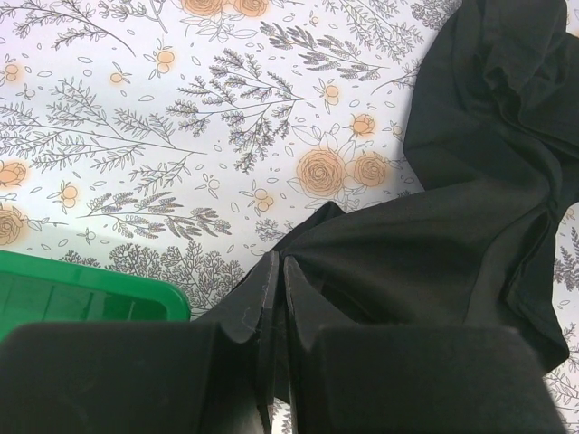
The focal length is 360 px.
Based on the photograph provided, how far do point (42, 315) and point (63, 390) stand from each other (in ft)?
0.883

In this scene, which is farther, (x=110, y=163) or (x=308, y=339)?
(x=110, y=163)

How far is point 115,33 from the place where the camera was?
0.284 m

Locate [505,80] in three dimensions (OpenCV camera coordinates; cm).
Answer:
(18.1, -11.4, 28.5)

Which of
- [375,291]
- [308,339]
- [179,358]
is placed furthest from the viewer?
[375,291]

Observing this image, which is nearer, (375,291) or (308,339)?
(308,339)

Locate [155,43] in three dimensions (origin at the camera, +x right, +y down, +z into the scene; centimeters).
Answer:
(-10.4, -14.4, 28.6)

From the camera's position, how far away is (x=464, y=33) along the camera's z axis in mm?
306

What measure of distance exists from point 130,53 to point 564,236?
1.283ft

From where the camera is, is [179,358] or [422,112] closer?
[179,358]

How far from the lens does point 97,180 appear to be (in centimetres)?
26.5

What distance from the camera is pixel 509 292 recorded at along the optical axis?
0.260 metres

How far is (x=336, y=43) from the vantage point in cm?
30.3

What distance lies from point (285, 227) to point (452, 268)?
0.126m

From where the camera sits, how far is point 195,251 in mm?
264

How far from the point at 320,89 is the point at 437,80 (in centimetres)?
10.2

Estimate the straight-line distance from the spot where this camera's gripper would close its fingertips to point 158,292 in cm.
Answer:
8.7

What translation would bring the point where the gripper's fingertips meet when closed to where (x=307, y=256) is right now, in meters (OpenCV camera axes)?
(0.020, 0.008, 0.112)

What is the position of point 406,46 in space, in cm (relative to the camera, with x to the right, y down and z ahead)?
(11.0, -15.3, 31.0)

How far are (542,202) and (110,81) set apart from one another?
34.6 cm

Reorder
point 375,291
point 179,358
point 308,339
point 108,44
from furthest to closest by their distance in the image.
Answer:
point 108,44 → point 375,291 → point 308,339 → point 179,358

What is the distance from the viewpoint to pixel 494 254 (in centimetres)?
25.6

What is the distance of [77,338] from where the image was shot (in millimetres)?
33

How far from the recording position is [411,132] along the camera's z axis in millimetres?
293

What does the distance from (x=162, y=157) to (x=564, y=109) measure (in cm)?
33.8

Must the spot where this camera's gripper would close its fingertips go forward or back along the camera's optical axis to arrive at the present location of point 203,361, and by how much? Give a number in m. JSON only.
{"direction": "back", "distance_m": 0.107}

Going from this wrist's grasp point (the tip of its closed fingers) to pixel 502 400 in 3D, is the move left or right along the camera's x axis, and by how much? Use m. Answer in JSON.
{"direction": "right", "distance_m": 0.020}
